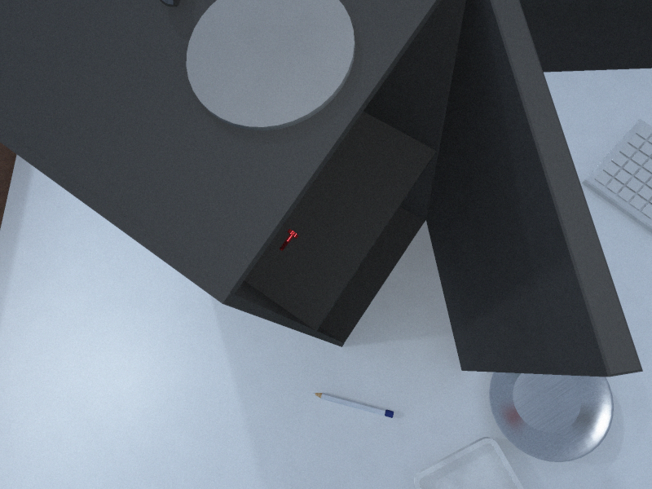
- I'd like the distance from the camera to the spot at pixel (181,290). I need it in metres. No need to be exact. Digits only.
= 0.78
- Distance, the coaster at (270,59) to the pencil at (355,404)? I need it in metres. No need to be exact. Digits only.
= 0.55
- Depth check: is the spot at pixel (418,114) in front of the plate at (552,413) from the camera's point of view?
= Yes.
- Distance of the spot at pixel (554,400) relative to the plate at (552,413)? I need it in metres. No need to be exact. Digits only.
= 0.02
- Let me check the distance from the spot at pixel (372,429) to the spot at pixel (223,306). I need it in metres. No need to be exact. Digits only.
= 0.29
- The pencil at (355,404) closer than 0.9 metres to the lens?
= Yes.
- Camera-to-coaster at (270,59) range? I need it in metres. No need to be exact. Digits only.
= 0.26
